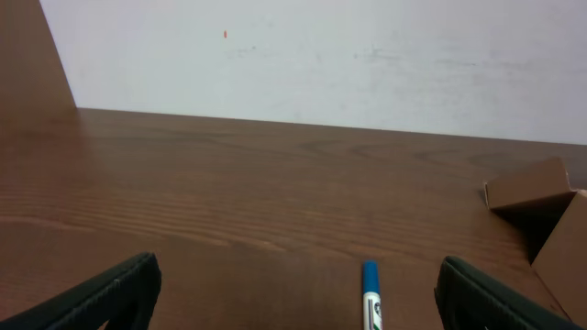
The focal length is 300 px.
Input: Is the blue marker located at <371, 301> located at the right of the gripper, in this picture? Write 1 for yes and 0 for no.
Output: 1
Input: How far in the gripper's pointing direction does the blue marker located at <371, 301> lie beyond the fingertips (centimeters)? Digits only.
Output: 11.0
